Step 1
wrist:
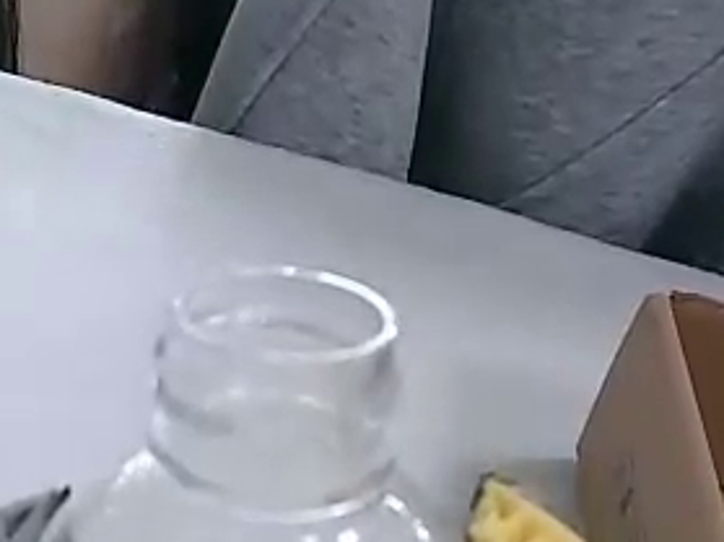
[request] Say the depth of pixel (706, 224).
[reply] 414 mm
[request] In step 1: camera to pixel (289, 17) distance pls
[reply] 394 mm
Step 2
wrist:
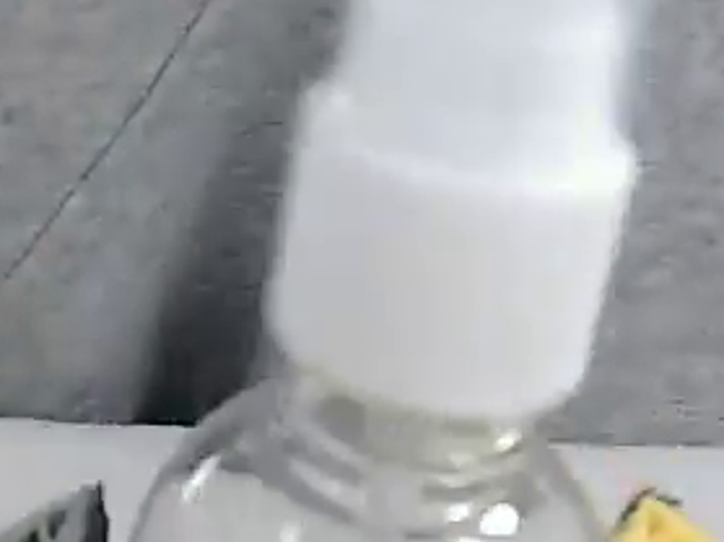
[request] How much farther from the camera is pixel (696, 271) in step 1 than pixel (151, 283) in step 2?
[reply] 163 mm
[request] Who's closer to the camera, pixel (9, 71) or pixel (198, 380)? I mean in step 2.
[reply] pixel (9, 71)
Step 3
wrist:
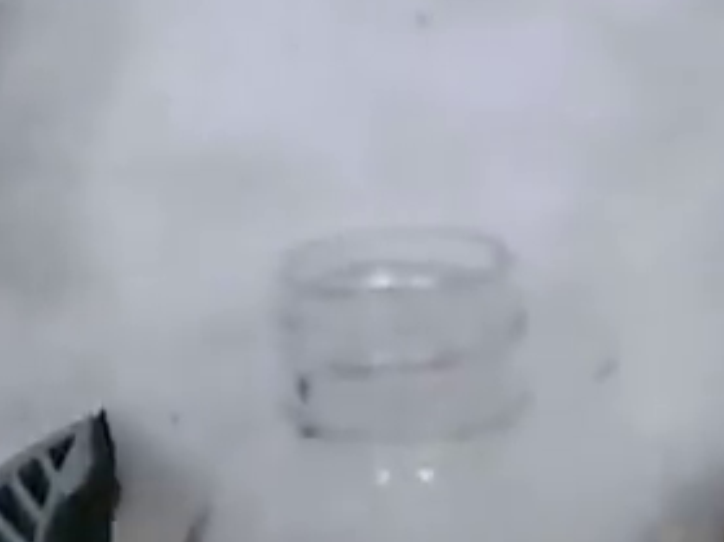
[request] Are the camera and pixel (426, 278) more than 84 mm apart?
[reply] yes
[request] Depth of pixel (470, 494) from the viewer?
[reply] 123 mm
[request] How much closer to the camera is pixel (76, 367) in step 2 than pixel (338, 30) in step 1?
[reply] 138 mm
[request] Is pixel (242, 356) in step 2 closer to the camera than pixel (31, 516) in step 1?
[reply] no
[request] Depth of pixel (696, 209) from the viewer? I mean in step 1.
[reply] 412 mm
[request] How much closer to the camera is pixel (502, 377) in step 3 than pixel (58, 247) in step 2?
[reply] 118 mm
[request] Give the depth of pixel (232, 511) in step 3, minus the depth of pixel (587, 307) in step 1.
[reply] -248 mm
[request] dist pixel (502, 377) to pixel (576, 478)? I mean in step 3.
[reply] 14 mm
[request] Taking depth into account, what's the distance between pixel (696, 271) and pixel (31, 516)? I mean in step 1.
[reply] 335 mm
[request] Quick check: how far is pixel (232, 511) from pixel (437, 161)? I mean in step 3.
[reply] 43 mm
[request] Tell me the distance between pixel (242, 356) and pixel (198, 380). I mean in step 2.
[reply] 12 mm
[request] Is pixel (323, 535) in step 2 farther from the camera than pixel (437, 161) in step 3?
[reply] no
